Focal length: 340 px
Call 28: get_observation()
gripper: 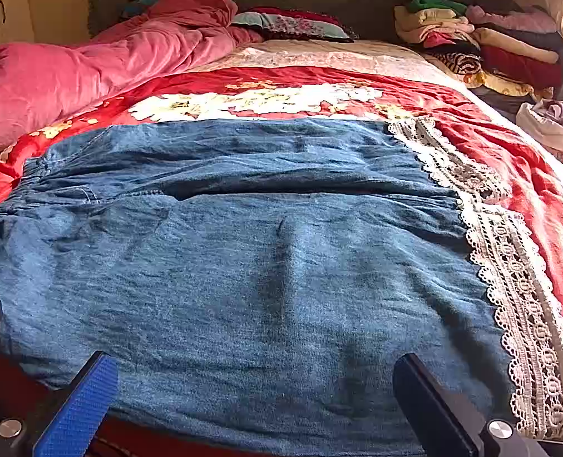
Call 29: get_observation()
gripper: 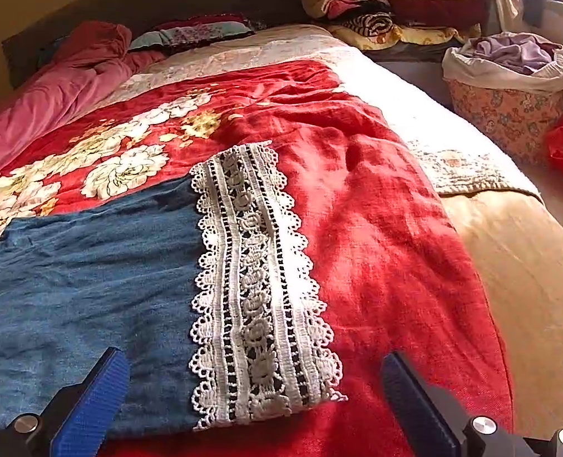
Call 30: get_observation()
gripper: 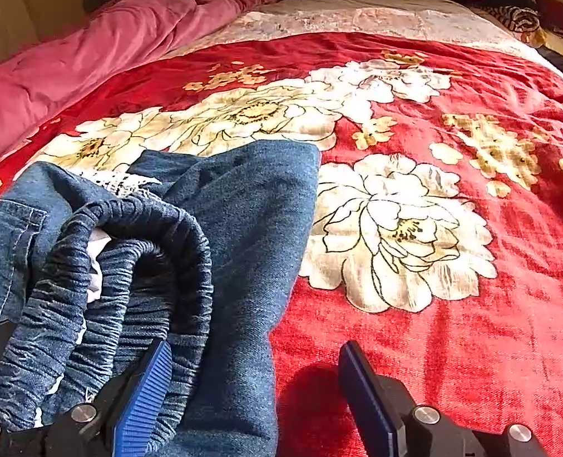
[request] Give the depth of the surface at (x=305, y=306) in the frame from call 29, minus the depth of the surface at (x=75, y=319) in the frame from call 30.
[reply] 0.069 m.
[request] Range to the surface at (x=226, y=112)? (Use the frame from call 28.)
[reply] ~0.458 m.
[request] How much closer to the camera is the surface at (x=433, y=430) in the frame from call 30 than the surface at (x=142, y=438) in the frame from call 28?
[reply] 0.097 m.
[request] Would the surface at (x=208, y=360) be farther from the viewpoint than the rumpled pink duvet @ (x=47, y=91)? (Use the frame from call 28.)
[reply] No.
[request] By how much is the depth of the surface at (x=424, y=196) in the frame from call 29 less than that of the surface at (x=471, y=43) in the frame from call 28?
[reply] 1.115 m.
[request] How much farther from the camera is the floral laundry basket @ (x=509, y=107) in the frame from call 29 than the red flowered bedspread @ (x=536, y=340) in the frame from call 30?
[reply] 0.917 m.
